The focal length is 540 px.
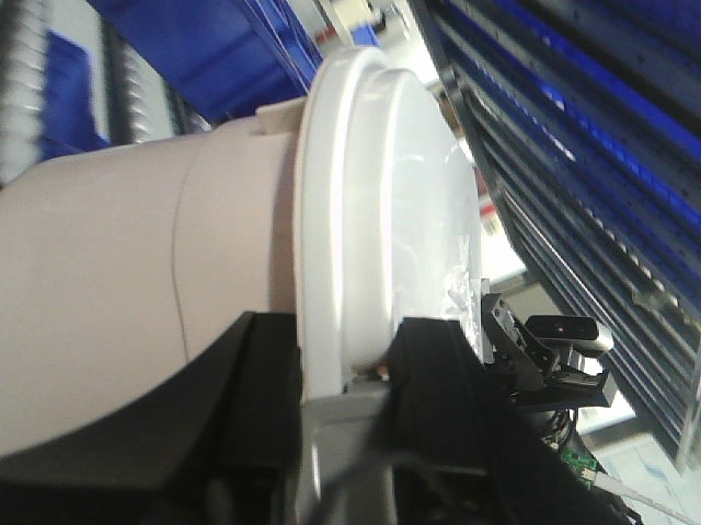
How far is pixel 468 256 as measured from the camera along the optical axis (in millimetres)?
208

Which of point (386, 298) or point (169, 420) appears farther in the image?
point (386, 298)

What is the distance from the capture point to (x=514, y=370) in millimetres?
399

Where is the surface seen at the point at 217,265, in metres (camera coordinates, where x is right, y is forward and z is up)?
(-0.031, 0.138, -0.006)

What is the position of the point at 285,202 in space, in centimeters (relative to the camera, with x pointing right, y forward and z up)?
(-1.3, 13.6, 0.9)

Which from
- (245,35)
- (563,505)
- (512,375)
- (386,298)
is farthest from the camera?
(245,35)

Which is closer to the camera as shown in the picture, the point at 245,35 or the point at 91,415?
the point at 91,415

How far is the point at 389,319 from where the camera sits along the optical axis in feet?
0.370

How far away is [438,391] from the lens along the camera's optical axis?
90 mm

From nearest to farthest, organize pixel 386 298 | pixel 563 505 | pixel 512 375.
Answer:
pixel 563 505
pixel 386 298
pixel 512 375

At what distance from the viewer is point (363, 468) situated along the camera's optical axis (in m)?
0.110

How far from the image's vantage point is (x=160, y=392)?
0.270 ft

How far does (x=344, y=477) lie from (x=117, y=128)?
582 millimetres

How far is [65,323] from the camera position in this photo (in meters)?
0.154

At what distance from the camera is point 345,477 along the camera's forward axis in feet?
0.355

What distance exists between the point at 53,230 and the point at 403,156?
0.110 metres

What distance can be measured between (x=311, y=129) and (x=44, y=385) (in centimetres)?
11.1

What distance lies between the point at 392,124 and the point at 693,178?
25.08 inches

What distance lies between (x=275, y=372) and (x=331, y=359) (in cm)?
1.5

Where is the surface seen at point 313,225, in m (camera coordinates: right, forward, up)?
(-0.005, 0.115, 0.003)

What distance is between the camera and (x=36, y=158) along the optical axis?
382mm

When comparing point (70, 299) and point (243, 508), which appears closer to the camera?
point (243, 508)
